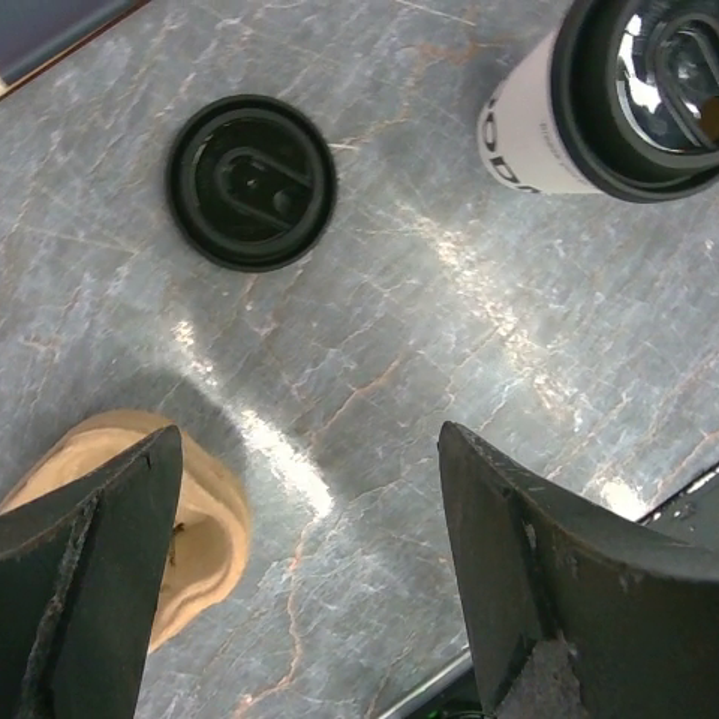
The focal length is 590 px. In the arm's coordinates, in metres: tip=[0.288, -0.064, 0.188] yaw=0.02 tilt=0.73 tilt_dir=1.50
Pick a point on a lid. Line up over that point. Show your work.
Lid: pixel (252, 173)
Spot straight below the gripper: (286, 345)
Gap right in the picture ≈ -0.016 m
Gap up in the picture ≈ 0.089 m
Picture right, in the arm's axes = (cos(yaw), sin(yaw)) = (cos(0.02), sin(0.02)) = (1.000, 0.020)
Picture up, in the arm's axes = (-sin(yaw), cos(yaw)) = (-0.020, 1.000)
Move = gap right × picture right + gap up × picture up = -0.016 × (1.000, 0.020) + 0.089 × (-0.020, 1.000) = (-0.018, 0.089) m
New position = tip + move = (0.288, -0.064) + (-0.018, 0.089) = (0.270, 0.025) m
Distance to move = √((-0.018)² + 0.089²) = 0.091 m
Lined up to begin with (within 0.02 m)? 0.091 ≥ 0.02, so no
